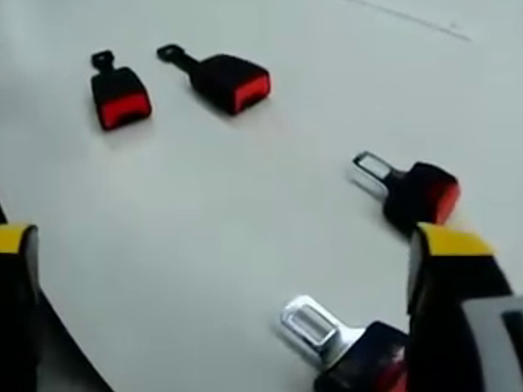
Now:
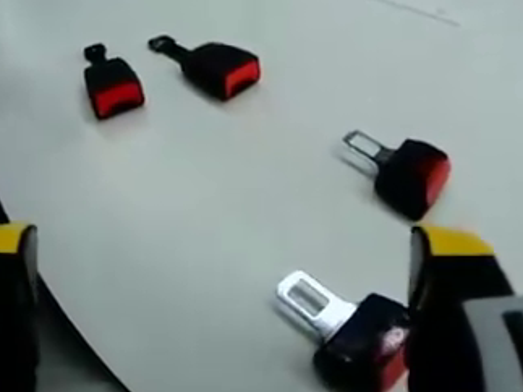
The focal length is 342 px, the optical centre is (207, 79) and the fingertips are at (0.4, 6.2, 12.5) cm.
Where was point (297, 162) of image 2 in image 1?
[305, 182]
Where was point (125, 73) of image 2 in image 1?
[133, 83]
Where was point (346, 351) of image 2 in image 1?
[348, 378]
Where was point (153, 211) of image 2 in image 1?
[157, 226]
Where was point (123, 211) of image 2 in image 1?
[128, 225]
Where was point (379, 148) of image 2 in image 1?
[389, 170]
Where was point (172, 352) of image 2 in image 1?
[173, 371]
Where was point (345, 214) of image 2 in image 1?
[352, 238]
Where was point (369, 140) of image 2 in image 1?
[380, 161]
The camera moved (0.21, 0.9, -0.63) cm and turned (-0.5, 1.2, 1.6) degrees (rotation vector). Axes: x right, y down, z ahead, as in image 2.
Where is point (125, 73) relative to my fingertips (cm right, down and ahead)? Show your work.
Match in image 1: (133, 83)
Lens distortion: small
Corrected for the turn = (133, 83) rotated by (0.5, -1.2, -1.6) degrees = (126, 82)
Parallax in y = 82 - 73 = 9 px, too small to triangulate
Depth: about 31.3 cm
Right of the camera: about -7.7 cm
Down from the camera: about -0.5 cm
Offset = (right, down, depth) - fingertips = (-7.7, -0.5, 31.3) - (0.4, 6.2, 12.5) = (-8.1, -6.7, 18.8) cm
If I closed now, would that point be between the fingertips? no
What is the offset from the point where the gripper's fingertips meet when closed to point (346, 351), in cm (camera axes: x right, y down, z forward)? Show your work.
Match in image 1: (348, 378)
Lens distortion: too large to triangulate
Depth: about 10.8 cm
Right of the camera: about 6.3 cm
Down from the camera: about 12.4 cm
Offset = (right, down, depth) - fingertips = (6.3, 12.4, 10.8) - (0.4, 6.2, 12.5) = (5.9, 6.2, -1.7) cm
If I closed now, would that point be between the fingertips? no
